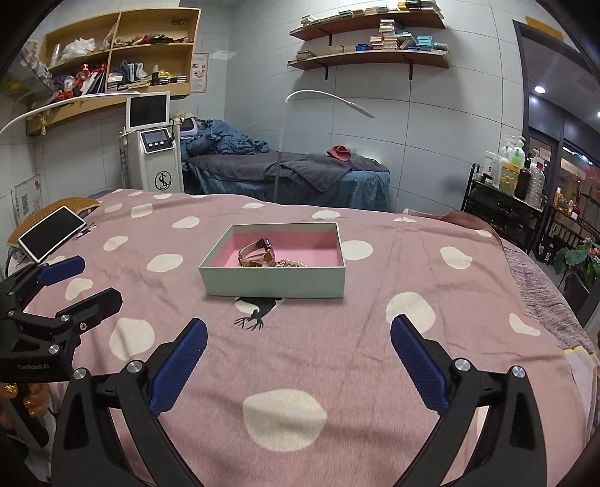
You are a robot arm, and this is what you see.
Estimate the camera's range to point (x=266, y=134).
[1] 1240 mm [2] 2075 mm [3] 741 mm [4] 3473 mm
2
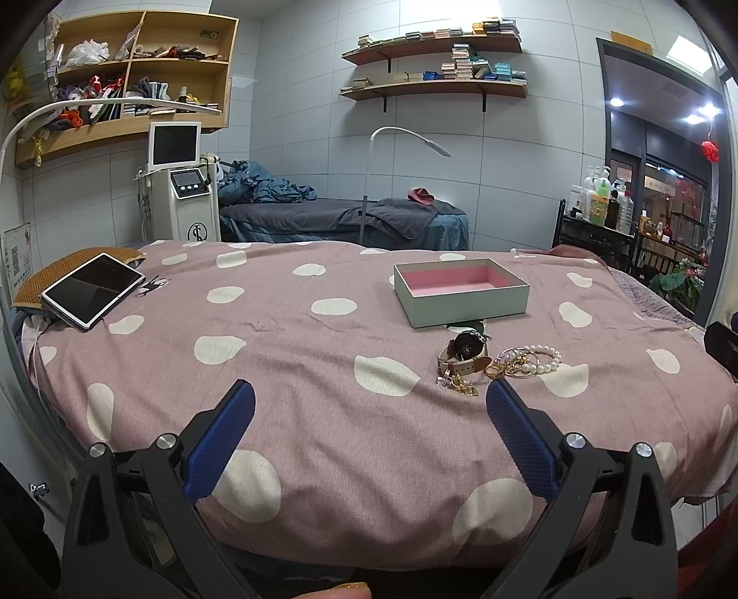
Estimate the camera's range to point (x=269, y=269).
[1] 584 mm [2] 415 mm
1
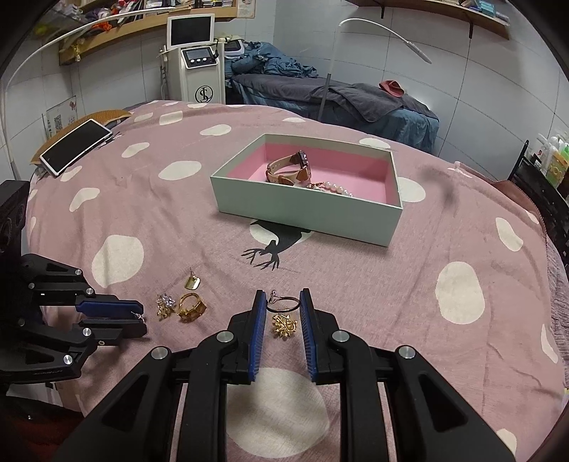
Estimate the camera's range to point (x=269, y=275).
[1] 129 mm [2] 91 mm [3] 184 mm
3
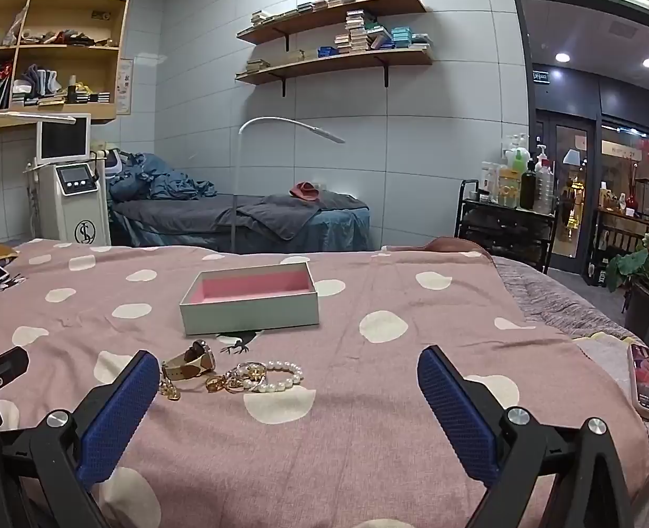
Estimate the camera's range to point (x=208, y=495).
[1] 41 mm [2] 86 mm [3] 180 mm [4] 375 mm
3
